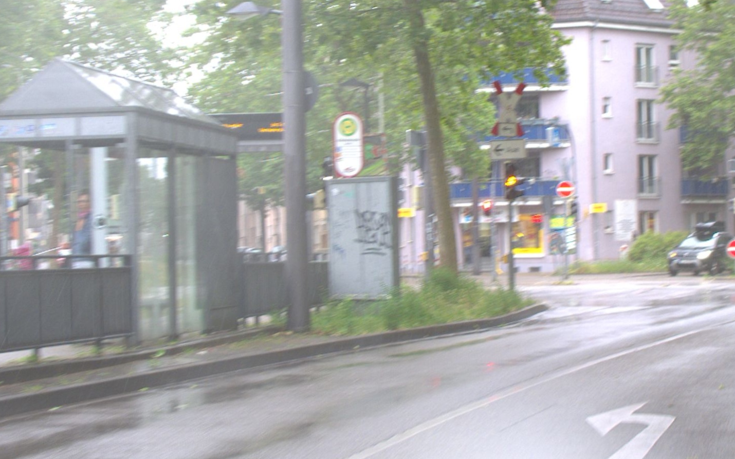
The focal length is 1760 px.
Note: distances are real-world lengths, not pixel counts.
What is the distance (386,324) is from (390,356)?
358 cm

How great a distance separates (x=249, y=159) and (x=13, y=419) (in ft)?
30.5

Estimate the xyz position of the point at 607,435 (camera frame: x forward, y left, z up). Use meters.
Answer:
(11.63, -1.58, -1.35)

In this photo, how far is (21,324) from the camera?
1580 cm

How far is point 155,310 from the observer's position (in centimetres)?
1905

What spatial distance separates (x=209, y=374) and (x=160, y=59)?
6080cm

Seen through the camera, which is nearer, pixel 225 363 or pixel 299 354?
pixel 225 363

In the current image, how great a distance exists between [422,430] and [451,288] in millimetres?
20655

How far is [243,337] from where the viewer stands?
21779 millimetres

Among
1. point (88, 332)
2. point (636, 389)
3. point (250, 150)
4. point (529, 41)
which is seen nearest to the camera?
point (636, 389)

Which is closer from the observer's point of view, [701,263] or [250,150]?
[250,150]

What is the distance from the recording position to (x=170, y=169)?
19472 millimetres

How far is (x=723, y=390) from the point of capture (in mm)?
14856

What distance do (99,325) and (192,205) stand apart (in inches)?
123

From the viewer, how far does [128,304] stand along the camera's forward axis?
18205 millimetres

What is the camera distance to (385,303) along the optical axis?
86.9 ft

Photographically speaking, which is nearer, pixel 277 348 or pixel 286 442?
pixel 286 442

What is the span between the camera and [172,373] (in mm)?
17697

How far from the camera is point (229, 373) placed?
1879 centimetres

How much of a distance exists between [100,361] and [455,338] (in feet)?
33.7

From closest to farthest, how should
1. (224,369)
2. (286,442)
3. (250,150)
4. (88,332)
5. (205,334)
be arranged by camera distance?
1. (286,442)
2. (88,332)
3. (224,369)
4. (205,334)
5. (250,150)

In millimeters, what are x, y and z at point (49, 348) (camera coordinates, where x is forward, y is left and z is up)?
(16432, 2978, -1107)

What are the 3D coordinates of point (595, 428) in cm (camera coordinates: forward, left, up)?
(1209, -156, -135)
